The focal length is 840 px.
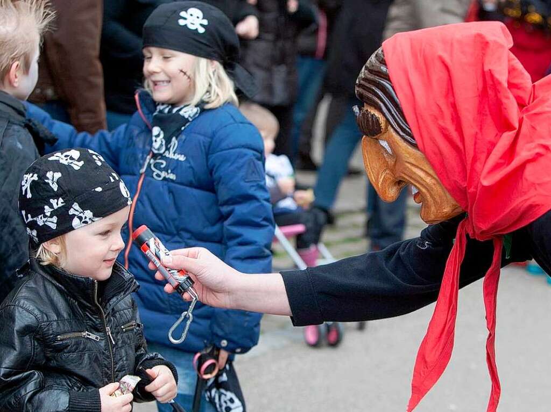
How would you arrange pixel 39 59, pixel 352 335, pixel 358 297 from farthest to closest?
pixel 352 335 > pixel 39 59 > pixel 358 297

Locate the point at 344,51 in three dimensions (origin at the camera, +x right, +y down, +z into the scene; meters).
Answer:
(0.49, -1.11, 5.97)

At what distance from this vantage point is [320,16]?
702 cm

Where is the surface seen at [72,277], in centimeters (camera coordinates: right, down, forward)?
(-51, 18, 210)

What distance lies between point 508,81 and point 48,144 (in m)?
1.65

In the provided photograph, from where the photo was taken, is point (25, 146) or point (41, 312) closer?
point (41, 312)

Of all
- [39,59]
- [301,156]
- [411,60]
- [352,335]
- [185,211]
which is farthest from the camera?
[301,156]

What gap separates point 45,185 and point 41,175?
0.03 meters

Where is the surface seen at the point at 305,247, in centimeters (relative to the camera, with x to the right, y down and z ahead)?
(17, 24, 483)

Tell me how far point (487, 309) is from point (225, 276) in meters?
0.71

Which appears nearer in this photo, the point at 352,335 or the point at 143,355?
the point at 143,355

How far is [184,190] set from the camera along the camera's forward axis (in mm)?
2867

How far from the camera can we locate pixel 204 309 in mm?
2896

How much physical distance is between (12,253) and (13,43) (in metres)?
0.67

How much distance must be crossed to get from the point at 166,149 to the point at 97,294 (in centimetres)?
84

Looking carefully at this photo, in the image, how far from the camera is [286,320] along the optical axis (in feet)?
15.9

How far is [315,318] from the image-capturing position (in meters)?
2.35

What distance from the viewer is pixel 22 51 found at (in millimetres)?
2656

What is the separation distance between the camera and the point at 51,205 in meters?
2.08

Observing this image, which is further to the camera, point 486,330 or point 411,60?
point 486,330

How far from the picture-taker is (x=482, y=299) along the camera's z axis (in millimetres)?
5348

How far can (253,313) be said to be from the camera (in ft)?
9.62

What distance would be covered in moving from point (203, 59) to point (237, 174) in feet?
1.55
